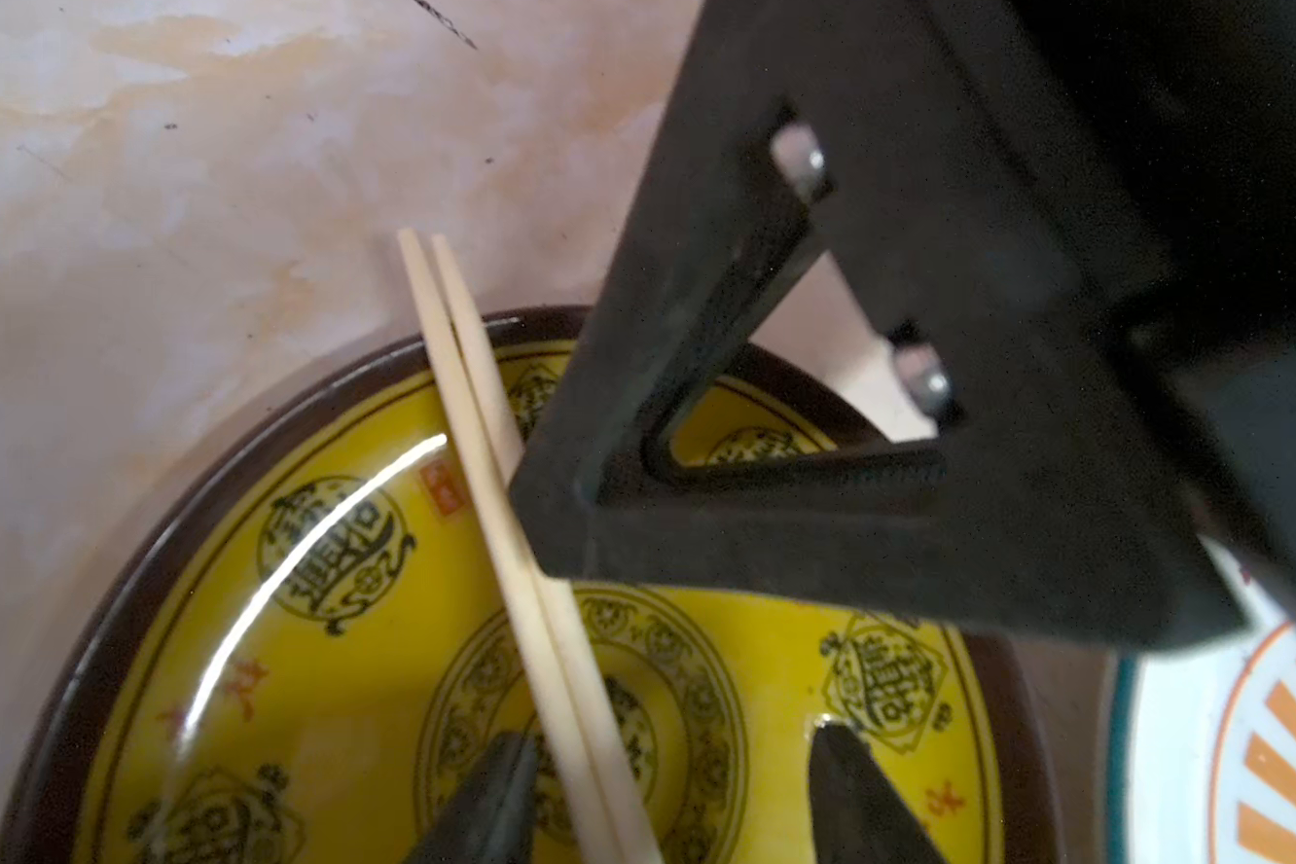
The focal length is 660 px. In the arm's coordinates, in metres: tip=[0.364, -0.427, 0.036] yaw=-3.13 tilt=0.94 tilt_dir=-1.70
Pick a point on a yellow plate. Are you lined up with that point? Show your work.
Yellow plate: at (331, 725)
Spot straight below the gripper: (649, 759)
Gap right in the picture ~ -0.052 m
Gap up in the picture ~ 0.006 m
Picture right, in the arm's axes = (cos(yaw), sin(yaw)) = (cos(-3.13), sin(-3.13)) = (-1.000, -0.012)
Picture up, in the arm's axes = (-sin(yaw), cos(yaw)) = (0.012, -1.000)
Move = gap right * picture right + gap up * picture up = -0.052 * (-1.000, -0.012) + 0.006 * (0.012, -1.000) = (0.052, -0.005) m
Goal = tip + move = (0.364, -0.427) + (0.052, -0.005) = (0.416, -0.432) m
Length of the move = sqrt(0.052**2 + (-0.005)**2) = 0.052 m
Lined up (within 0.02 m)? 0.052 >= 0.02, so no
